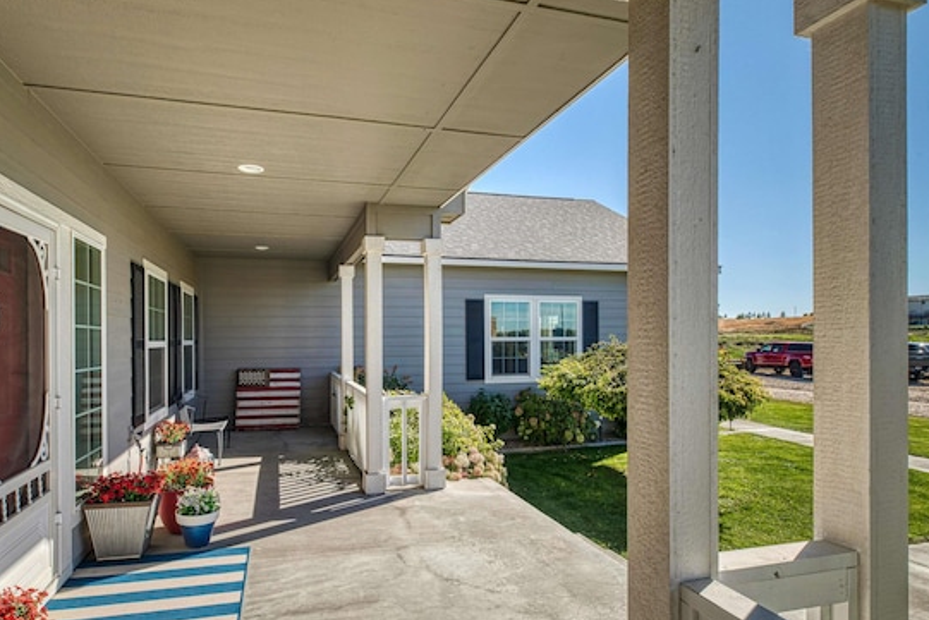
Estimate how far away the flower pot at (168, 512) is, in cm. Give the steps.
Edges: (167, 489), (171, 534)
Actual span ≈ 35.3 cm
Span in the image = √((171 - 167)² + (534 - 489)²) = 45 px
Focal length ≈ 520 px
Distance = focal length × actual span / span in the image = 520 × 35.3 / 45 = 407.9 cm
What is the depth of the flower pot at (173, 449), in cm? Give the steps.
Edges: (154, 453), (186, 447)
Actual span ≈ 32.7 cm
Span in the image = √((186 - 154)² + (453 - 447)²) = 33 px
Distance = focal length × actual span / span in the image = 520 × 32.7 / 33 = 515.3 cm
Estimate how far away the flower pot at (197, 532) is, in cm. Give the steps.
Edges: (176, 517), (218, 517)
Actual span ≈ 30.5 cm
Span in the image = 218 - 176 = 42 px
Distance = focal length × actual span / span in the image = 520 × 30.5 / 42 = 377.6 cm
